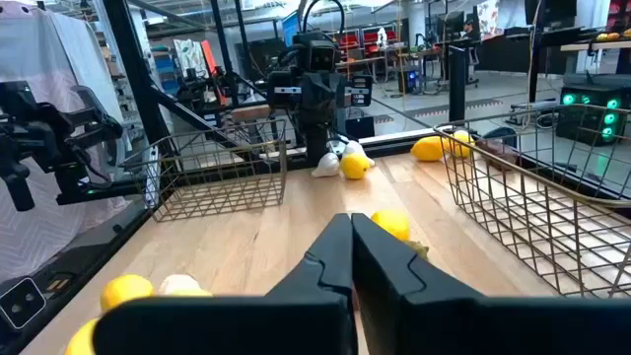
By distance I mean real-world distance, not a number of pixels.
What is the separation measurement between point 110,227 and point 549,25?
3745 mm

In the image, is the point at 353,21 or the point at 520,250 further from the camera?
the point at 353,21

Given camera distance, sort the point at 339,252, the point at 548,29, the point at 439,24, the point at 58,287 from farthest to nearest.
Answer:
the point at 439,24, the point at 548,29, the point at 58,287, the point at 339,252

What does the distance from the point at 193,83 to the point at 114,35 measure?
242.0 cm

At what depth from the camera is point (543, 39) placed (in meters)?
2.867

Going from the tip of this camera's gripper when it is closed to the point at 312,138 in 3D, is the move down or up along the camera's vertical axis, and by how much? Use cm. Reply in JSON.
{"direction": "up", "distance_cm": 10.0}

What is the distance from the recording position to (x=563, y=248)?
0.359 meters

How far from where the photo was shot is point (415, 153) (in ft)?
2.245

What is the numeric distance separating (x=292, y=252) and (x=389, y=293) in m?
0.362

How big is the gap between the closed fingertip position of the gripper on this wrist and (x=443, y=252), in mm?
315

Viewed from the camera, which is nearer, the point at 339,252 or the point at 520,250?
the point at 339,252

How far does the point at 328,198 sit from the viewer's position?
0.551 meters

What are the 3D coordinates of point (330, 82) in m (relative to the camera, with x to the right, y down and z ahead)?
(0.028, -0.160, 0.541)

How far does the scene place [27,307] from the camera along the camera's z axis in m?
0.379

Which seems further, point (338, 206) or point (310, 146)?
point (310, 146)

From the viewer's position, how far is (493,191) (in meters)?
0.502

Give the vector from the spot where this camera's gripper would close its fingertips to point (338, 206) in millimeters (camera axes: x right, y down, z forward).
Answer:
(29, 28, 413)

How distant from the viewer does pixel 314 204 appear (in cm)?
53.7

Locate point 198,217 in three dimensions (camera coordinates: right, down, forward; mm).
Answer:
(-197, 67, 548)

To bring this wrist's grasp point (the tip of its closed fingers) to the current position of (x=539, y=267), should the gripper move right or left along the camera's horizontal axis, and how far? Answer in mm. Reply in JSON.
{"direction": "right", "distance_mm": 228}

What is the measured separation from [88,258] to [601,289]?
641 mm

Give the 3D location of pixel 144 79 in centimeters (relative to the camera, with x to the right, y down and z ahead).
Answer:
(-35.4, -20.5, 66.7)

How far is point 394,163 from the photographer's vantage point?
0.669 meters

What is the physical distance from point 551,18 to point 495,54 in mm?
874

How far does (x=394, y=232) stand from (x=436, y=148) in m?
0.346

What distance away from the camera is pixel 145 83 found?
2.194 ft

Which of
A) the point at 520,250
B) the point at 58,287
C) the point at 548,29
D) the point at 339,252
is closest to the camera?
the point at 339,252
